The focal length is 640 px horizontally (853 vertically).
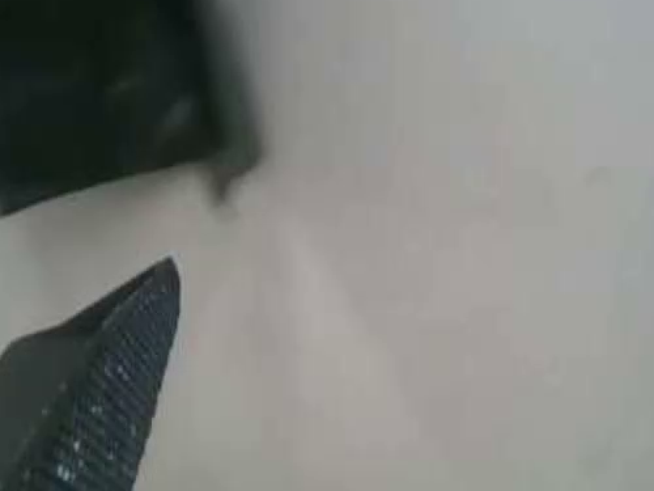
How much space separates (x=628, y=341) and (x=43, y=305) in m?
0.49

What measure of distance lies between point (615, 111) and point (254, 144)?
273 mm

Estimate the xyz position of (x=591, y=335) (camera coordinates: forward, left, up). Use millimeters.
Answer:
(507, -220, -56)

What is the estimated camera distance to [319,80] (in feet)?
1.57

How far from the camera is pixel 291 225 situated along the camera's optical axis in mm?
514

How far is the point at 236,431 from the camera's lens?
0.58 m

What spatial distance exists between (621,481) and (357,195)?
30.6 centimetres

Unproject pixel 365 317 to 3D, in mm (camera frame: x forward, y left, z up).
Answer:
(529, -33, -45)

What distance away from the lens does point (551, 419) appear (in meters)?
0.54

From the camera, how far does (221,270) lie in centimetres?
53.3

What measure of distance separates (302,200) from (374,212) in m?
0.06

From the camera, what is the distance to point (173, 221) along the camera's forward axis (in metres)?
0.53

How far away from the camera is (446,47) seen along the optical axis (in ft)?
1.50

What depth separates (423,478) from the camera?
1.860ft

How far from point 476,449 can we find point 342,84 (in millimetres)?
267

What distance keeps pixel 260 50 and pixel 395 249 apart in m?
0.15

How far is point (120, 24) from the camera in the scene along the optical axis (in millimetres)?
439

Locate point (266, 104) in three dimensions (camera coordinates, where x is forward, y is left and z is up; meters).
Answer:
(0.489, 0.044, 0.080)
